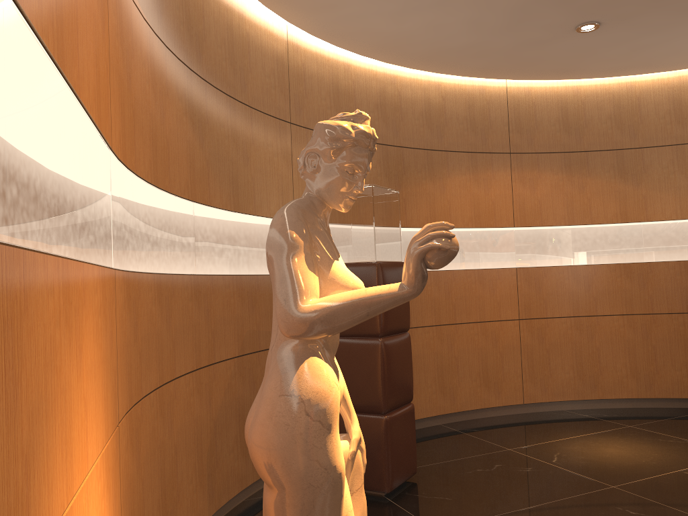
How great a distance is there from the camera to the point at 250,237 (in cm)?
400

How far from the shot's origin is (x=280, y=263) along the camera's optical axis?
1412 millimetres

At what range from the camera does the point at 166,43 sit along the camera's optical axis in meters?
3.01

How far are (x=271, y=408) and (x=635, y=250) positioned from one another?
18.2ft

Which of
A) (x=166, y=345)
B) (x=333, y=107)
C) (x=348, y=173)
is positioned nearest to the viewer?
(x=348, y=173)

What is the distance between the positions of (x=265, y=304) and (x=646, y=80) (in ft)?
15.0

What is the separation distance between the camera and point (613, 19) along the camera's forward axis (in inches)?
181

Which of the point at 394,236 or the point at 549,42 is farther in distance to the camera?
the point at 549,42

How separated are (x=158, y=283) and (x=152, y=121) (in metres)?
0.75

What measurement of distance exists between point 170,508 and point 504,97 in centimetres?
490

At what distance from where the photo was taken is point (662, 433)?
16.4ft

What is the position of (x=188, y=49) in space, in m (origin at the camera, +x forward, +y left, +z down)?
(3.31, 0.87, -1.16)

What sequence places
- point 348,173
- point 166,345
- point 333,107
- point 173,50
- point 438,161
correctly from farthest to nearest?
point 438,161 > point 333,107 > point 173,50 > point 166,345 > point 348,173

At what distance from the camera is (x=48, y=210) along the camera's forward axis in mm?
1159

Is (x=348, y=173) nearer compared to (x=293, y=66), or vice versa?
(x=348, y=173)

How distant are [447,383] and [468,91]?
2.85m

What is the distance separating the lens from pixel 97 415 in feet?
5.18

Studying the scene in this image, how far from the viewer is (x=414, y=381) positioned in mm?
5414

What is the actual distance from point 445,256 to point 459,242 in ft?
14.8

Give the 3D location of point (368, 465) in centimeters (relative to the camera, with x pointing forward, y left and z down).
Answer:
(379, -16, 132)

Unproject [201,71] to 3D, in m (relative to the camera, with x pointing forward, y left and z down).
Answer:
(3.47, 0.83, -1.09)

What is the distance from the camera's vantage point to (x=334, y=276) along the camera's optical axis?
58.5 inches

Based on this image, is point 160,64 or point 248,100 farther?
point 248,100
